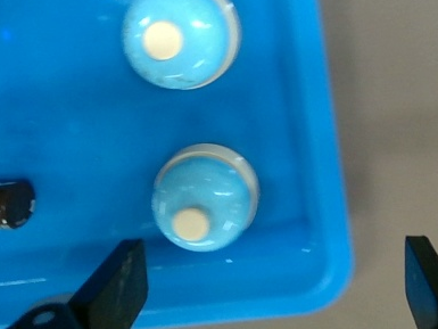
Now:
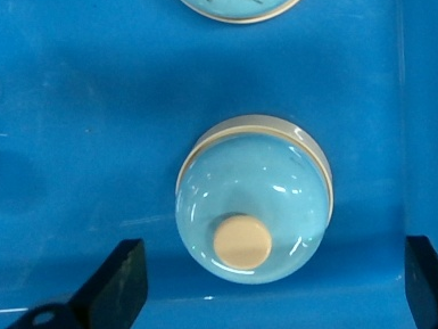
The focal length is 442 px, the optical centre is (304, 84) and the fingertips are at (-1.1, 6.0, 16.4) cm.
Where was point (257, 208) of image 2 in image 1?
[201, 204]
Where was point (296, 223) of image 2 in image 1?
[227, 212]
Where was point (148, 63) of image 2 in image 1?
[132, 114]
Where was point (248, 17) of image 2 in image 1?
[188, 87]
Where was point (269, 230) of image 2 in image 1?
[209, 217]
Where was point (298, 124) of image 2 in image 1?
[230, 147]
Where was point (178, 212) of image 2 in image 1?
[154, 207]
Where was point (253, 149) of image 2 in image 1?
[198, 167]
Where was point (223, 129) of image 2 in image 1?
[181, 154]
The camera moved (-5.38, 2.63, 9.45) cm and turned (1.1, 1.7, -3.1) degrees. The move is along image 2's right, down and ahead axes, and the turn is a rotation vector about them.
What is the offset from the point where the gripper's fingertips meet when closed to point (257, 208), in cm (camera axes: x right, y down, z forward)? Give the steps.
Match in image 1: (201, 204)
Lens distortion: small
Without the rotation = (201, 204) rotated by (-1.1, -1.7, 3.1) degrees = (180, 208)
Parallax in x = 180 - 257 = -77 px
Pixels from centre = 180 - 304 = -124 px
Depth = (focal length · move right - pixels from centre · move ahead) / parallax = (442 · (-5.38) - (-124) · 9.45) / (-77) = (-2377.96 - (-1171.8)) / (-77) = -1206.16 / (-77) = 15.7 cm
Right of the camera = (x - centre x) · depth / focal length = (257 - 304) · 15.7 / 442 = -1.7 cm
Down from the camera = (y - centre y) · depth / focal length = (208 - 84) · 15.7 / 442 = 4.4 cm
Offset = (right, down, depth) - fingertips = (-1.7, 4.4, 15.7) - (-1.1, 6.0, 16.4) = (-0.6, -1.6, -0.7) cm
Between the fingers? maybe
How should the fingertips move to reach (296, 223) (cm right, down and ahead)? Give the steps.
Match in image 1: (227, 212)
Lens distortion: small
Without the rotation = (227, 212) rotated by (-1.1, -1.7, 3.1) degrees = (206, 217)
Parallax in x = 206 - 296 = -90 px
Pixels from centre = 206 - 304 = -98 px
Depth = (focal length · move right - pixels from centre · move ahead) / parallax = (442 · (-5.38) - (-98) · 9.45) / (-90) = (-2377.96 - (-926.1)) / (-90) = -1451.86 / (-90) = 16.1 cm
Right of the camera = (x - centre x) · depth / focal length = (296 - 304) · 16.1 / 442 = -0.3 cm
Down from the camera = (y - centre y) · depth / focal length = (223 - 84) · 16.1 / 442 = 5.1 cm
Offset = (right, down, depth) - fingertips = (-0.3, 5.1, 16.1) - (-1.1, 6.0, 16.4) = (0.8, -0.9, -0.3) cm
Between the fingers? yes
